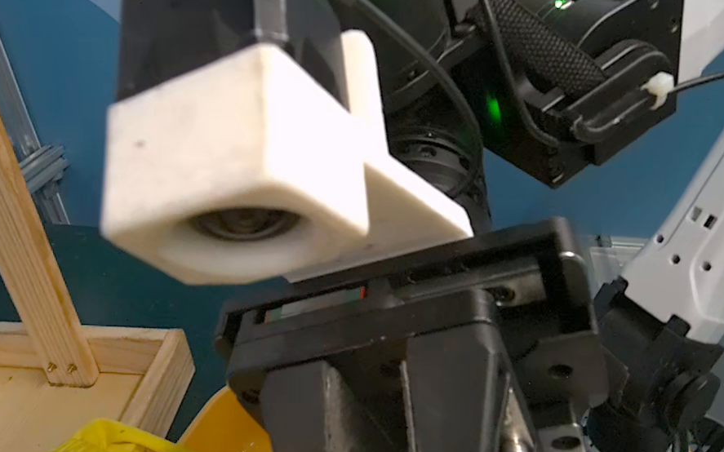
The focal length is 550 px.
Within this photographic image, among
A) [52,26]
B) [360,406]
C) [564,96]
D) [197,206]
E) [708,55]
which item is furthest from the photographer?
[52,26]

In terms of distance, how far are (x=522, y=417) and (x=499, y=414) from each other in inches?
0.60

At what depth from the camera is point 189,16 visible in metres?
0.08

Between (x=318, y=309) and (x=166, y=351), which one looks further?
(x=166, y=351)

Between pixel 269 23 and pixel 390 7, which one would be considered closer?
pixel 269 23

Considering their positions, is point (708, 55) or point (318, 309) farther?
point (708, 55)

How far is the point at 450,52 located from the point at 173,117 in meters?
0.14

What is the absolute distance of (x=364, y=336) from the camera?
13.5 cm

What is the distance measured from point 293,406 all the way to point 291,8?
90mm

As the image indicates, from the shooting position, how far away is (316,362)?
0.14 m

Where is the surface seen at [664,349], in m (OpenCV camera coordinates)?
(0.202, 0.078, 0.369)

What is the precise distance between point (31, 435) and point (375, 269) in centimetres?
47.6

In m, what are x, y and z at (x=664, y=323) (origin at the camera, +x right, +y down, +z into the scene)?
(0.207, 0.063, 0.377)

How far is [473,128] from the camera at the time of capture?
0.19 metres

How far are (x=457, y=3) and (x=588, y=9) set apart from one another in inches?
2.22

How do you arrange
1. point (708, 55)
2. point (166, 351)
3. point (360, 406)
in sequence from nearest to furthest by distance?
point (360, 406) < point (708, 55) < point (166, 351)

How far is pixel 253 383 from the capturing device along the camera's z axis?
146 millimetres

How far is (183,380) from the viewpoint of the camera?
518 mm

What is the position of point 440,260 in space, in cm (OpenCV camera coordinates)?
(2.0, 0.9, 14.0)

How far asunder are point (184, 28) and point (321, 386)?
8.5 cm

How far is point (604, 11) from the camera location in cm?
20.2

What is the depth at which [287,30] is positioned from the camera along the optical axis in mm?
73

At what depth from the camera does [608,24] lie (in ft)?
0.66
